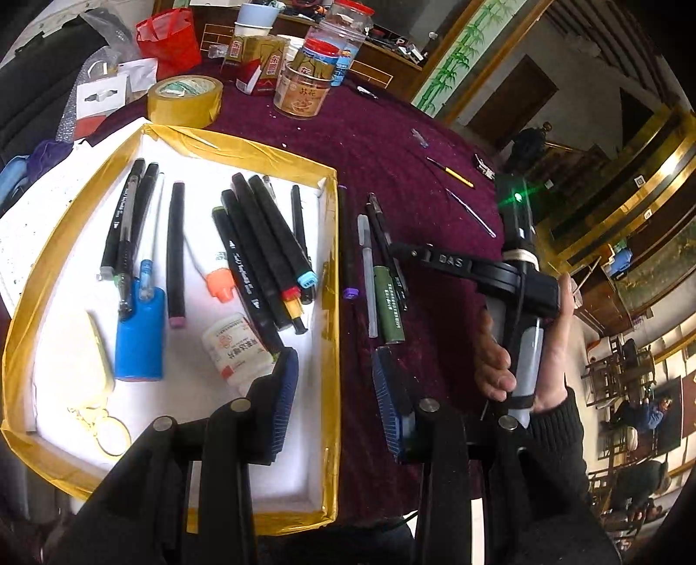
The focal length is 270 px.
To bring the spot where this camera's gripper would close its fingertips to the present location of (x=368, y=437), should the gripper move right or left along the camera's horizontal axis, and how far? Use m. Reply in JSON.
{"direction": "right", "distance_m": 0.027}

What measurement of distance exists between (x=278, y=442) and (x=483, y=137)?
5.421m

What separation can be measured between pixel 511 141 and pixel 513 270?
5.066 m

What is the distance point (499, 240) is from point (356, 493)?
1.629ft

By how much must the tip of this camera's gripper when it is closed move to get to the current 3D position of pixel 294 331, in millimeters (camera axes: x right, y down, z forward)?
(-31, 1, 72)

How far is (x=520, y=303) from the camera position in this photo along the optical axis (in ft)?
0.539

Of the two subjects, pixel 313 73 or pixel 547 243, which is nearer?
pixel 313 73

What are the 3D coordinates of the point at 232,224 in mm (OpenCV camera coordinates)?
(-87, -53, 214)

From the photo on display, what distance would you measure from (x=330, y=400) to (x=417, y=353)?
0.126 metres

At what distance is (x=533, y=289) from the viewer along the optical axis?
0.514 feet

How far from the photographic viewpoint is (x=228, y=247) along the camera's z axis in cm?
19.9

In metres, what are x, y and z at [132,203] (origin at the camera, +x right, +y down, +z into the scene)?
(-0.172, -0.070, 0.173)

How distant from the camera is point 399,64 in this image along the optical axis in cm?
88.9

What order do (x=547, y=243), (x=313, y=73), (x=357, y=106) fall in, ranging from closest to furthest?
(x=313, y=73)
(x=357, y=106)
(x=547, y=243)

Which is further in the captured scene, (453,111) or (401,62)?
(453,111)

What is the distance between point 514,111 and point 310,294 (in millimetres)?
5392

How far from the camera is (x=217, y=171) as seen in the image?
24.7 centimetres

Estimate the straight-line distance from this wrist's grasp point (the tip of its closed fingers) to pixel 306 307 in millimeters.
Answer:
91

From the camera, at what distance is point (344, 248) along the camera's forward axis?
0.859 feet

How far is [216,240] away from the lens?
187mm

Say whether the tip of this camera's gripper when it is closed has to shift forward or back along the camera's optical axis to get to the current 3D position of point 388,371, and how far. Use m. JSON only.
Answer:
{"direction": "back", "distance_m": 0.029}

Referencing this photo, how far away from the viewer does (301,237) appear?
0.246 meters

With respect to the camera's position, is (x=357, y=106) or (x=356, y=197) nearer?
(x=356, y=197)

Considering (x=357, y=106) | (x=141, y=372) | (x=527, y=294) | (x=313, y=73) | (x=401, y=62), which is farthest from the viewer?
(x=401, y=62)

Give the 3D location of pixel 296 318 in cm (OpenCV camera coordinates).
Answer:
(-2.9, 2.5, 20.1)

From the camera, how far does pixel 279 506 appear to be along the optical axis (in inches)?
5.13

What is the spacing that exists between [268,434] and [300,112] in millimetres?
430
